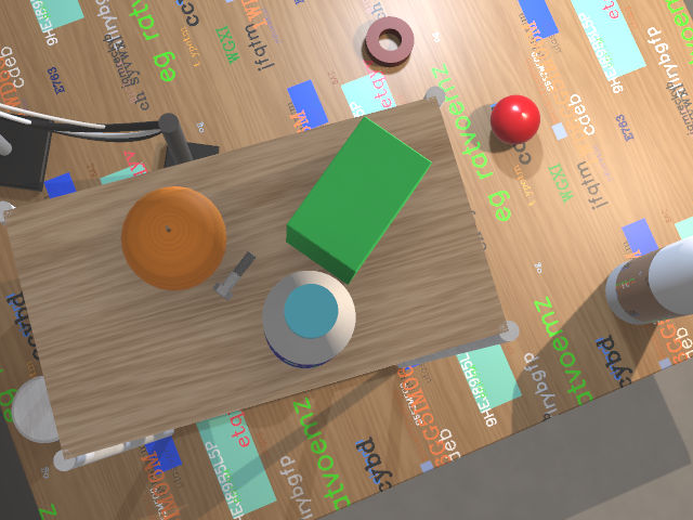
In camera coordinates, the bolt at 234,276 has a depth of 66 cm.
The z-distance from the camera to pixel 382,31 is 133 cm.
The bottle at 682,278 sits 108 cm from the camera.
The ball at 514,119 lies at roughly 128 cm from the camera.
From where the picture was taken, the block at 355,199 is about 61 cm away.
